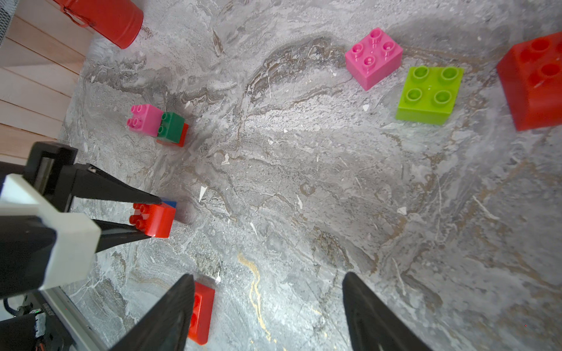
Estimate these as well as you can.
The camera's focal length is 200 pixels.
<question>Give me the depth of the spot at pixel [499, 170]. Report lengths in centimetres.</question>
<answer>13.1cm.</answer>
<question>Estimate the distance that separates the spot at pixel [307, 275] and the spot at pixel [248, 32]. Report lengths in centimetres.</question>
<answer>28.7cm.</answer>
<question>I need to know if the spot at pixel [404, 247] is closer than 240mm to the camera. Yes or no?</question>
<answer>Yes.</answer>
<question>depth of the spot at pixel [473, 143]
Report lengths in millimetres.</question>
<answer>140mm.</answer>
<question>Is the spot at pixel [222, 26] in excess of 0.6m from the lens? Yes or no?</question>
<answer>No.</answer>
